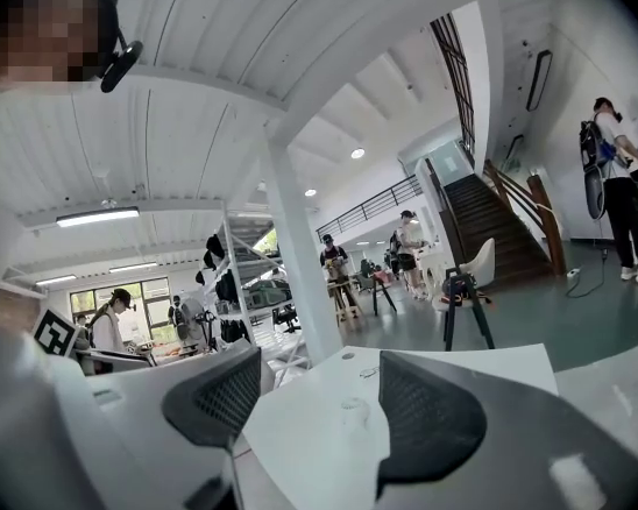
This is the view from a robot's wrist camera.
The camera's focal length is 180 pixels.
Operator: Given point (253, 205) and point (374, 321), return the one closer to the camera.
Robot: Point (374, 321)
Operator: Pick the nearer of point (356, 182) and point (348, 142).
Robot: Point (348, 142)
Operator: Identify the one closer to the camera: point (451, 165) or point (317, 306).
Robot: Point (317, 306)
